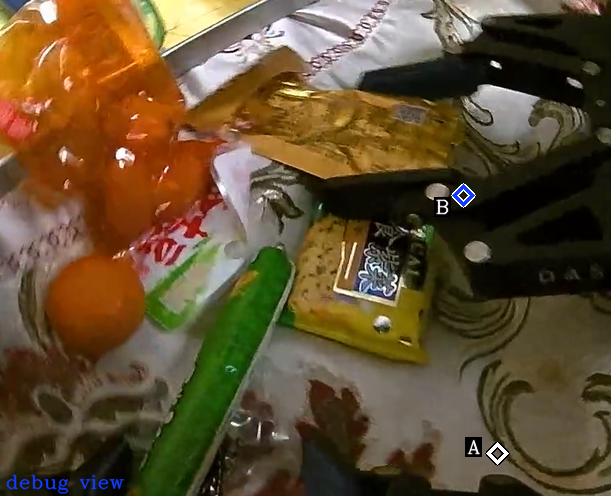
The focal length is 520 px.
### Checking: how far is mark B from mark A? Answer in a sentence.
They're about 9.7 centimeters apart.

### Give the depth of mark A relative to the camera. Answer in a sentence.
The camera is 17.4 centimeters from mark A.

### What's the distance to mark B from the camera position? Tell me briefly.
Roughly 15.4 centimeters.

